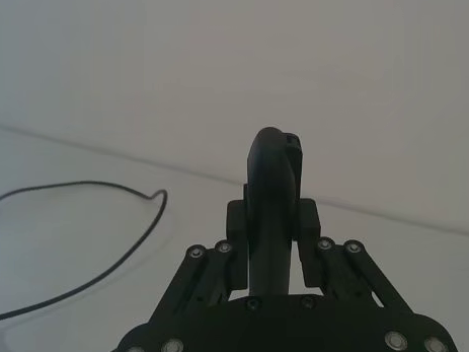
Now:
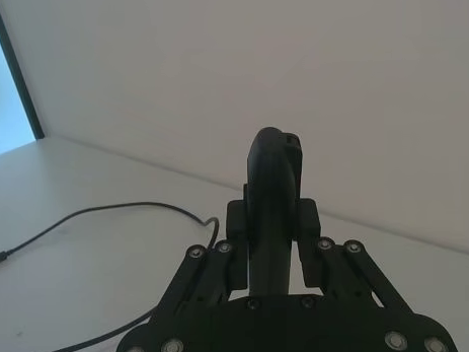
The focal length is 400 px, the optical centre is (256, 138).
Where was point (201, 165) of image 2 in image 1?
[141, 147]
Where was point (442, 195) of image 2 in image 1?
[372, 165]
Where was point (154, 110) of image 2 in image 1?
[92, 90]
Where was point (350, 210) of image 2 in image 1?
hidden
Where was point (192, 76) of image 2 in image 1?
[136, 55]
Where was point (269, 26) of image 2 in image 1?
[217, 7]
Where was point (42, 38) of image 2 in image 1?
out of view
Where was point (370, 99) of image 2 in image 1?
[310, 78]
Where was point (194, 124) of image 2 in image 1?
[136, 104]
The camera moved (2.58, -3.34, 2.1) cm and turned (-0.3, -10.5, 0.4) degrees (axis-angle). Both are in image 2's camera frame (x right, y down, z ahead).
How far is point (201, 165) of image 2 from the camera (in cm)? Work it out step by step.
In image 1: (141, 147)
Lens distortion: small
Without the rotation = (141, 147) rotated by (0.3, 10.5, -0.4) degrees = (217, 145)
Disparity in y = 145 − 165 = -20 px
Pixels from centre = 145 − 138 = 7 px
Depth = (focal length × move down − pixels from centre × move ahead) / disparity = (400 × (-3.34) − 7 × 2.1) / (-20) = (-1336 − 14.7) / (-20) = -1350.7 / (-20) = 67.5 cm
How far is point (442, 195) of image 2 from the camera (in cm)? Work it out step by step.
In image 1: (372, 165)
Lens distortion: small
Without the rotation = (372, 165) rotated by (0.3, 10.5, -0.4) degrees = (457, 164)
Disparity in y = 164 − 195 = -31 px
Pixels from centre = 164 − 138 = 26 px
Depth = (focal length × move down − pixels from centre × move ahead) / disparity = (400 × (-3.34) − 26 × 2.1) / (-31) = (-1336 − 54.6) / (-31) = -1390.6 / (-31) = 44.9 cm
